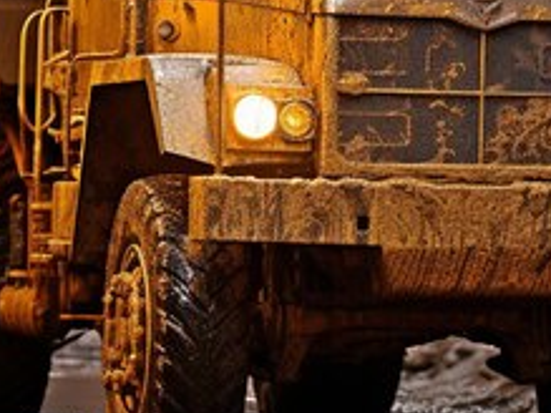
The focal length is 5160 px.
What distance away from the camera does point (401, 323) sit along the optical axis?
57.9ft

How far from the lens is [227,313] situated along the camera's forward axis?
16.6 meters

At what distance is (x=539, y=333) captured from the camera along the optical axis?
18136mm

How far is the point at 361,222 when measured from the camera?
16.2 meters

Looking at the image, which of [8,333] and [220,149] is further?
[8,333]

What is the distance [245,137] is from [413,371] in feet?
34.7

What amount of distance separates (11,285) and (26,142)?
0.60 m

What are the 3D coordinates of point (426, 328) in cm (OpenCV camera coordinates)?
(52, 42, 1771)

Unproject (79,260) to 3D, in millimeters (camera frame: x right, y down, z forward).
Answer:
(-739, 204, 19406)

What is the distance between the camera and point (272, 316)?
17.6m

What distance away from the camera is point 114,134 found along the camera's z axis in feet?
61.6

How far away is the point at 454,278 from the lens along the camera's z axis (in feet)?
55.1

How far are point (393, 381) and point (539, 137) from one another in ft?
16.5

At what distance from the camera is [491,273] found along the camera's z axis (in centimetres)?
1679

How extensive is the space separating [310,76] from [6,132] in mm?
5584

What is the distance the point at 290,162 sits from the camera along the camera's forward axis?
16.7 meters

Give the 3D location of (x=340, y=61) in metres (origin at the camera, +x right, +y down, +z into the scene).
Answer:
(0.21, -0.47, 16.70)

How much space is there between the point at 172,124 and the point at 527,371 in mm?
2109

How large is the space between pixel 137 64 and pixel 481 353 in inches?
361

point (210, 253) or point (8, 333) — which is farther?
point (8, 333)
